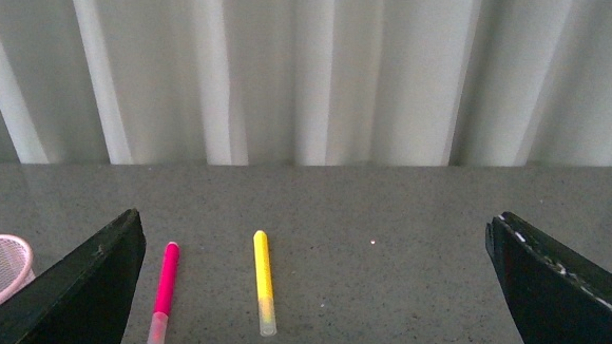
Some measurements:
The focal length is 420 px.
The end effector points straight at the pink pen after shifting 12 cm left and 29 cm down.
Looking down the gripper's axis, the fingertips are behind the pink pen by 23 cm.
